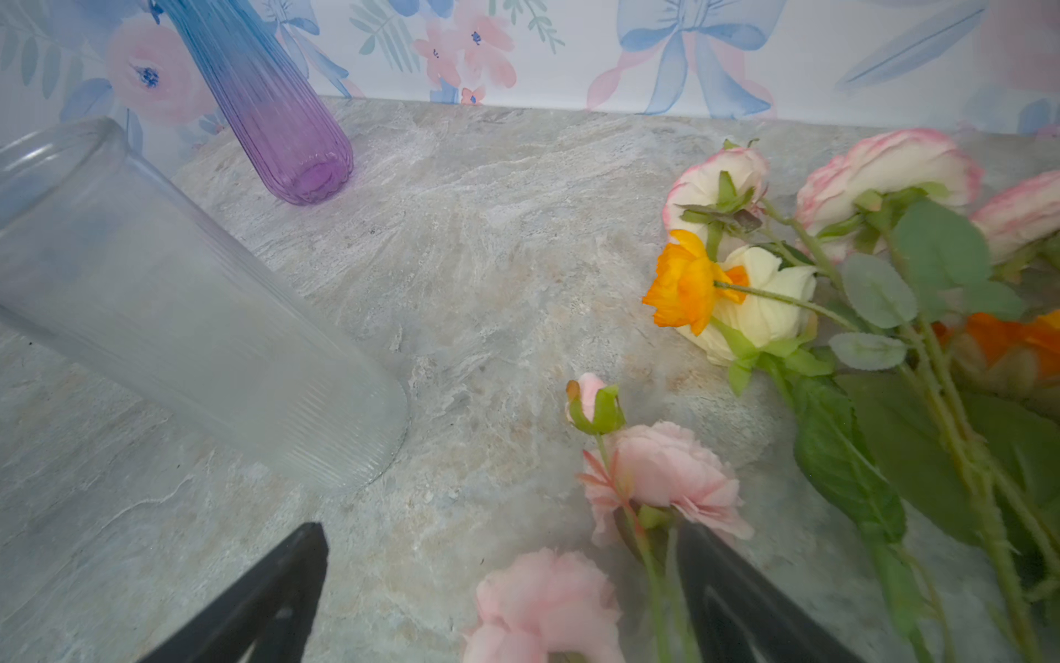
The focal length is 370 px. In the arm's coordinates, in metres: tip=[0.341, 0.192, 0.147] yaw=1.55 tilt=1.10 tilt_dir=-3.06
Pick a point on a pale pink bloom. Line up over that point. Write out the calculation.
Pale pink bloom: at (671, 473)
Spot straight below the gripper: (534, 574)
Offset right in the picture ≈ 0.065 m
Offset up in the picture ≈ 0.035 m
Picture right, in the arm's axes = (cos(yaw), sin(yaw)) = (cos(1.55), sin(1.55)) = (0.021, 1.000)
Picture up, in the arm's axes = (-sin(yaw), cos(yaw)) = (-1.000, 0.021)
Move = offset right × picture right + offset up × picture up = 0.065 × (0.021, 1.000) + 0.035 × (-1.000, 0.021) = (-0.034, 0.066) m
New position = tip + move = (0.341, 0.192) + (-0.034, 0.066) = (0.307, 0.258) m
Length of the move = √((-0.034)² + 0.066²) = 0.074 m
Lined up to begin with (within 0.02 m)? 0.074 ≥ 0.02, so no
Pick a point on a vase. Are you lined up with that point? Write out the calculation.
Vase: at (292, 139)
Spot straight below the gripper: (534, 574)
Offset right in the picture ≈ -0.233 m
Offset up in the picture ≈ 0.372 m
Picture right, in the arm's axes = (cos(yaw), sin(yaw)) = (cos(1.55), sin(1.55)) = (0.021, 1.000)
Picture up, in the arm's axes = (-sin(yaw), cos(yaw)) = (-1.000, 0.021)
Move = offset right × picture right + offset up × picture up = -0.233 × (0.021, 1.000) + 0.372 × (-1.000, 0.021) = (-0.377, -0.225) m
New position = tip + move = (0.341, 0.192) + (-0.377, -0.225) = (-0.036, -0.033) m
Length of the move = √((-0.377)² + (-0.225)²) = 0.439 m
Lined up (within 0.02 m)? 0.439 ≥ 0.02, so no
